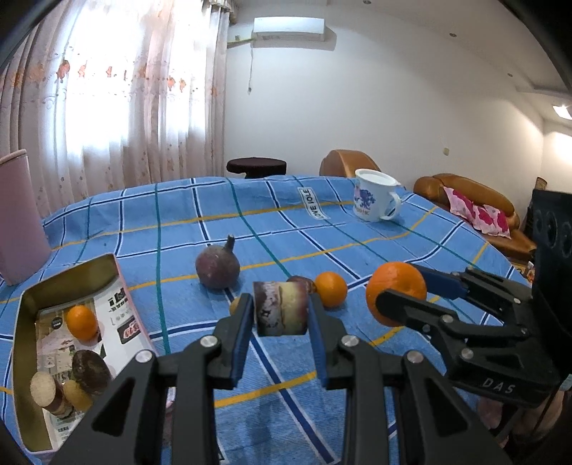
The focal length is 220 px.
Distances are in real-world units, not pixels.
Prompt: Find the distance between the point at <207, 156> and the point at <213, 136>. No need to be exact. Say it as you would aloud.
Response: Twenty-nine centimetres

Prompt: What is the depth value of the point at <110, 137>? No need to be exact. Say it as you would aloud.
Response: Eighty-four centimetres

Prompt: Straight-line distance, the point at <433, 199> to the point at <278, 160>? No need to be exact. Say it as you would aloud.
Response: One hundred eighty-one centimetres

Prompt: depth from camera for the point at <213, 136>
No need to be exact. Say it as you would aloud.
Response: Two hundred ten centimetres

Prompt: At what distance from the camera does the point at <433, 199> appear? No need to be exact. Say it as you would aloud.
Response: Two hundred one centimetres

